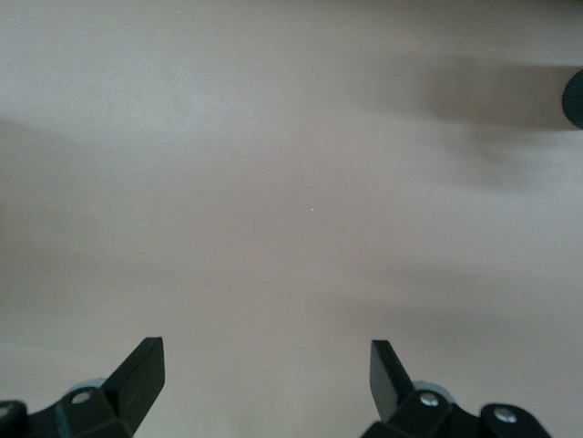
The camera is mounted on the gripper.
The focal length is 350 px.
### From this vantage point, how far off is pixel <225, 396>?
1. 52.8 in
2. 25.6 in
2. 25.6 in

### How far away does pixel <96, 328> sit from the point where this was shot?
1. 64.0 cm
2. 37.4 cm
1. 64.0 cm

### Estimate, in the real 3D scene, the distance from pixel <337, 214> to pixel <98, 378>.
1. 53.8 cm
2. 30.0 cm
1. 53.8 cm

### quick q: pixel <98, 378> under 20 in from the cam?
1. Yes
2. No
2. No

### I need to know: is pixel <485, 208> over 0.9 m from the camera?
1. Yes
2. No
2. No

